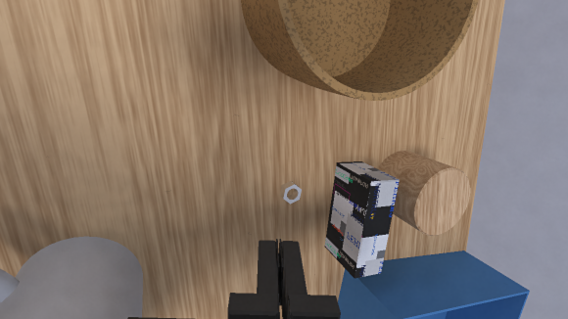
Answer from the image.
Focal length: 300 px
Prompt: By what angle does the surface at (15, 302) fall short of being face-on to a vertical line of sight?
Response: 90 degrees

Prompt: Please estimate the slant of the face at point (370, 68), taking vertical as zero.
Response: 6 degrees

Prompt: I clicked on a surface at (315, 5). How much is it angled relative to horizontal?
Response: 0 degrees

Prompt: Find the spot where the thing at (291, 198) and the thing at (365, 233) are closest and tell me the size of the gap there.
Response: 3.0 centimetres

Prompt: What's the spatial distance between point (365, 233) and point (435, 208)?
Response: 5.4 centimetres

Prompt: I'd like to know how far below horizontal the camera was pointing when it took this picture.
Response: 60 degrees

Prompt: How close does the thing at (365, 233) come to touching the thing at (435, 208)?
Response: 1.4 centimetres

